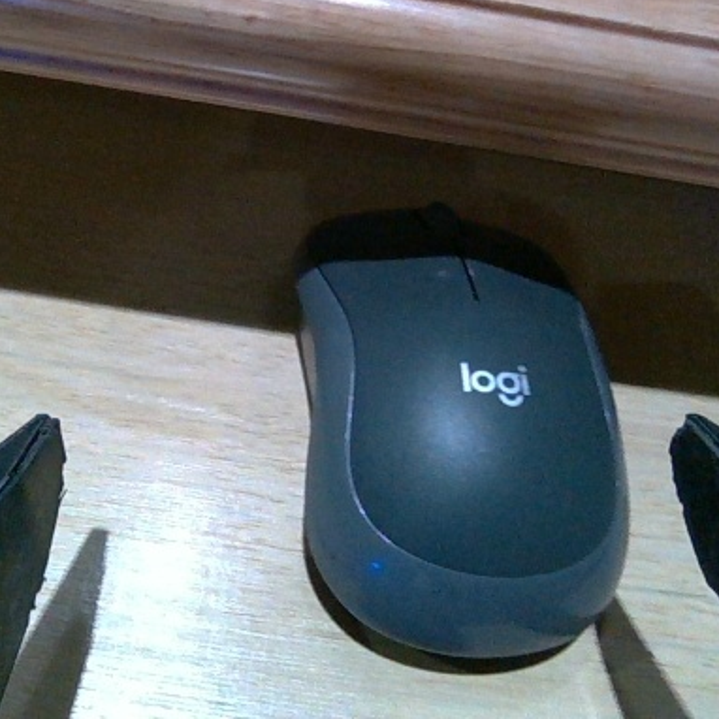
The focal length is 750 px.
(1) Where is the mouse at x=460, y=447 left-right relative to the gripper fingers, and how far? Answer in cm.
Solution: right 1.7 centimetres
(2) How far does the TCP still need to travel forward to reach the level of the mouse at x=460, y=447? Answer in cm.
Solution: 1.3 centimetres
